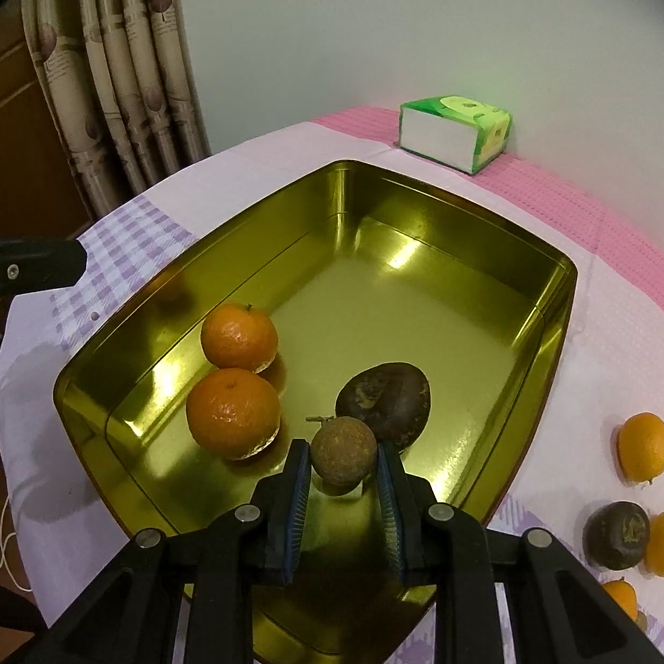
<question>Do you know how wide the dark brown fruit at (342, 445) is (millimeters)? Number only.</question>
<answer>23</answer>
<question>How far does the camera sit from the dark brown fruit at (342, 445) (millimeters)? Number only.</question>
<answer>111</answer>
